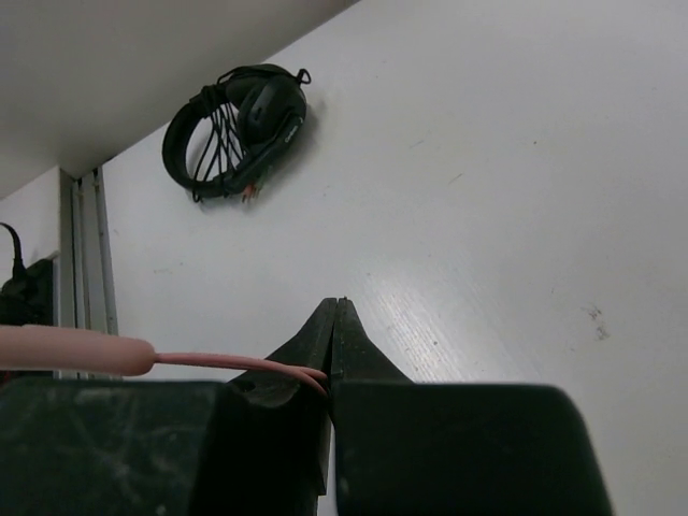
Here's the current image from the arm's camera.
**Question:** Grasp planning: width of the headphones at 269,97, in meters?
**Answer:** My estimate is 0.176 m.

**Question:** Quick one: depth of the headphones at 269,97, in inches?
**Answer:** It's roughly 17.5 in from the lens.

